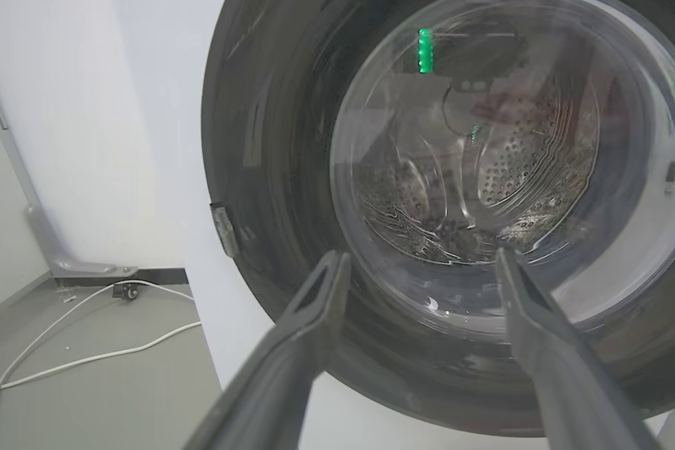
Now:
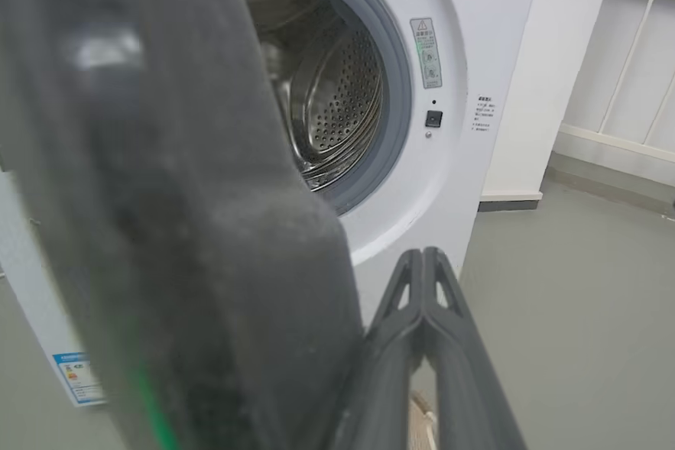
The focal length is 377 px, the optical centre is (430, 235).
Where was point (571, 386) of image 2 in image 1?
out of view
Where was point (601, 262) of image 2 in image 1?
out of view
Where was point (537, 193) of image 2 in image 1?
out of view
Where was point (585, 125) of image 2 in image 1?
out of view
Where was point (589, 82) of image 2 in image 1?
out of view
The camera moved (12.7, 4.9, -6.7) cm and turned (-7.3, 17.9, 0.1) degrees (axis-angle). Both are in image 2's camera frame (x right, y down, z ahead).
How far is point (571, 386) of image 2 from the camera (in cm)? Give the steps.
Match in image 1: out of view, so can't triangulate
Estimated depth ~ 77.3 cm
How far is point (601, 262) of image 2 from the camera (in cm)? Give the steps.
Match in image 1: out of view, so can't triangulate
Estimated depth ~ 121.2 cm
